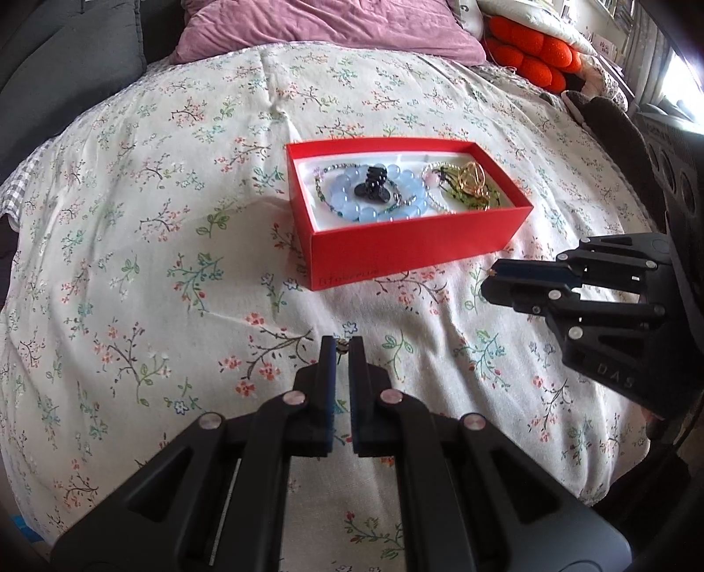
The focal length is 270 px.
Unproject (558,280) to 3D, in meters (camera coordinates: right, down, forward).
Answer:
(0.121, 0.002, 0.115)

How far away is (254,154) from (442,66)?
46.0 cm

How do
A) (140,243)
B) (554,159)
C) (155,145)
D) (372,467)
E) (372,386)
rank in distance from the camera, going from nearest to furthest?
(372,386)
(372,467)
(140,243)
(155,145)
(554,159)

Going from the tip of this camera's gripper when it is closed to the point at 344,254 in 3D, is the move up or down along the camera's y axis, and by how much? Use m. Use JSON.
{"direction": "up", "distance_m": 0.048}

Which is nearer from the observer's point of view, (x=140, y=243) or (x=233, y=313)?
(x=233, y=313)

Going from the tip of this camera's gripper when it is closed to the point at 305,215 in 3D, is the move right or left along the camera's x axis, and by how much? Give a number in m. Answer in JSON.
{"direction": "left", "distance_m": 0.019}

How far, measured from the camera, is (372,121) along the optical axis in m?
0.294

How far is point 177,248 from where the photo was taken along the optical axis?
18.3 centimetres

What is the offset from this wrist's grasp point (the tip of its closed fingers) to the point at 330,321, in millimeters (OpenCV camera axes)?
(-6, -6, 40)

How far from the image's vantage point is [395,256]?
0.173 m

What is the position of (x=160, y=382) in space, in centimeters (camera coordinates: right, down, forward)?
(-11.3, 6.7, 13.3)

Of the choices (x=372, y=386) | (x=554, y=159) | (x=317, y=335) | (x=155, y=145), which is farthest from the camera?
(x=554, y=159)

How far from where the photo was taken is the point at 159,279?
171mm

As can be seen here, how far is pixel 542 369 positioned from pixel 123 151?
0.538 metres

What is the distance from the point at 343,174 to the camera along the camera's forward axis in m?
0.187

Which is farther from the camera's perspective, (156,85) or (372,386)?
(156,85)

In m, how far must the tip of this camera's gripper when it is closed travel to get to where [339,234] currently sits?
0.057

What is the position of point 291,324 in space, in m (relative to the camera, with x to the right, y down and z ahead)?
(-0.030, 0.029, 0.164)

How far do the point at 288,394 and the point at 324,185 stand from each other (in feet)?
0.467

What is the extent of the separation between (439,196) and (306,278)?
0.392 feet

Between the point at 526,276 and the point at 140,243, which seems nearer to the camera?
the point at 526,276

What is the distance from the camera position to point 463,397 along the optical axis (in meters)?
0.150

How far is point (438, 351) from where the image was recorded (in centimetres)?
16.7

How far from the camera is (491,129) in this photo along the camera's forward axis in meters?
0.332

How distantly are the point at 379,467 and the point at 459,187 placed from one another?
8.25 inches

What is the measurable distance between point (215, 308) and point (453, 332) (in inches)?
6.37

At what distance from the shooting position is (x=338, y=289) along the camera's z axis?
0.183 m
